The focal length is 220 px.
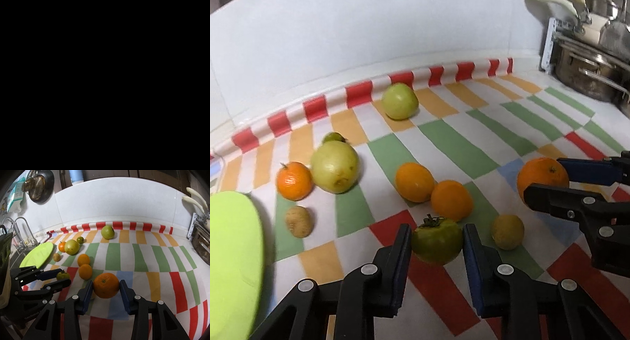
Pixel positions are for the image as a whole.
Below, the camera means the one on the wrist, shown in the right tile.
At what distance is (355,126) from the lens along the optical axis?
28.9cm

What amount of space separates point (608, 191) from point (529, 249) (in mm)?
145

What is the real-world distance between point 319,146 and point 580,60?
53.4cm

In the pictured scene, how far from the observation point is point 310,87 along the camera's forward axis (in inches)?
11.64

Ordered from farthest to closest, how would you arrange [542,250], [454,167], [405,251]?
1. [454,167]
2. [542,250]
3. [405,251]

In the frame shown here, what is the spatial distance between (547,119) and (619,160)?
8.00 inches

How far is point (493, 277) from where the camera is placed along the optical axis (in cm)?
7.0

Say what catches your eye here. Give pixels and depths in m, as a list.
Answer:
- rack (547,46): 0.420 m
- small brown fruit (298,221): 0.157 m
- small yellow fruit (507,231): 0.141 m
- small green persimmon (438,240): 0.105 m
- large pale green fruit (335,167): 0.179 m
- green apple (399,102): 0.269 m

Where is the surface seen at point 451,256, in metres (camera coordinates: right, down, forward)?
(0.016, 0.046, 0.108)

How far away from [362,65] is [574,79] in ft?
1.56

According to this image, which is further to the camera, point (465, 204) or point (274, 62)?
point (274, 62)

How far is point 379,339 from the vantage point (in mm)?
107

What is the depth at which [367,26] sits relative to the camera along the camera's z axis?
0.28m

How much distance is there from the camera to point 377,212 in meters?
0.18

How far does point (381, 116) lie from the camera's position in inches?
12.01

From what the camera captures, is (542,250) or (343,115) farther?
(343,115)

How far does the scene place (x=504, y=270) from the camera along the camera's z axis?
69 millimetres

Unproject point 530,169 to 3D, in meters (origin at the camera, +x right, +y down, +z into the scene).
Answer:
(0.078, 0.000, 0.137)
